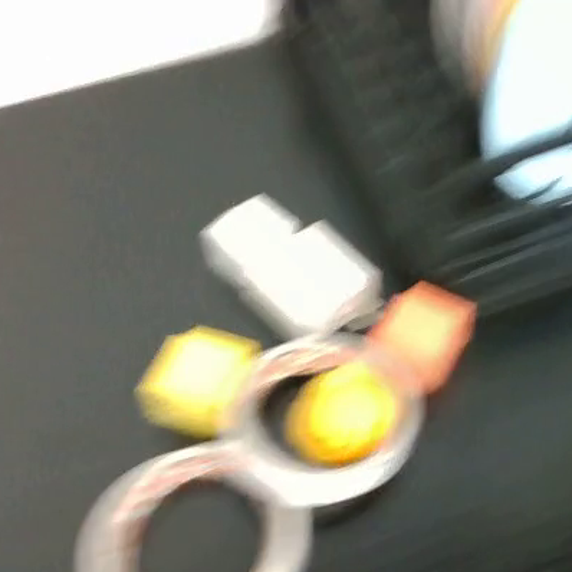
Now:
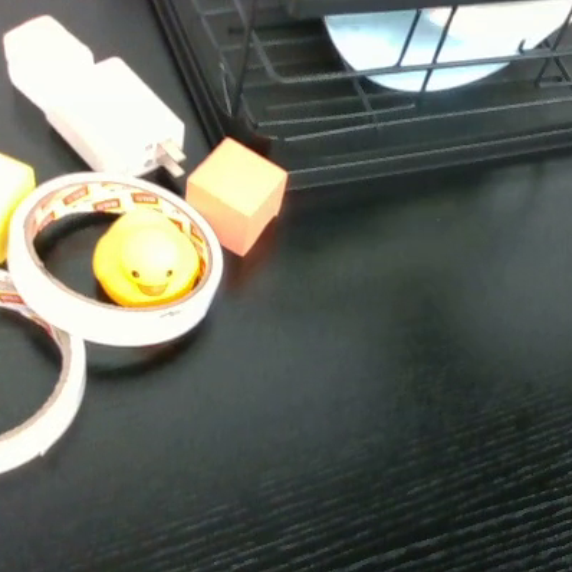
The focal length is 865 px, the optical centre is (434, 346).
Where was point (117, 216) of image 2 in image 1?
[314, 375]
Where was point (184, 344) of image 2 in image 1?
[384, 488]
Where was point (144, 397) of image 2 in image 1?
[348, 546]
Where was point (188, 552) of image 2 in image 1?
out of view
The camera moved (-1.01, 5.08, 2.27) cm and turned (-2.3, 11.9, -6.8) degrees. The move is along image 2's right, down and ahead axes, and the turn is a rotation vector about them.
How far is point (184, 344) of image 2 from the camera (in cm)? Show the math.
Same point in image 1: (384, 488)
Lens distortion: small
Without the rotation = (384, 488) rotated by (2.3, -11.9, 6.8) degrees = (185, 439)
Parallax in y = 439 - 344 = 95 px
Pixels from centre = 439 - 346 = 93 px
Depth = (focal length · move down - pixels from centre · move ahead) / parallax = (865 · 5.08 - 93 · 2.27) / 95 = (4394.2 - 211.11) / 95 = 4183.09 / 95 = 44.0 cm
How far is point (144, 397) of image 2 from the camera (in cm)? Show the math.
Same point in image 1: (348, 546)
Lens distortion: small
Without the rotation = (348, 546) rotated by (2.3, -11.9, 6.8) degrees = (139, 495)
Parallax in y = 495 - 397 = 98 px
Pixels from centre = 495 - 346 = 149 px
Depth = (focal length · move down - pixels from centre · move ahead) / parallax = (865 · 5.08 - 149 · 2.27) / 98 = (4394.2 - 338.23) / 98 = 4055.97 / 98 = 41.4 cm
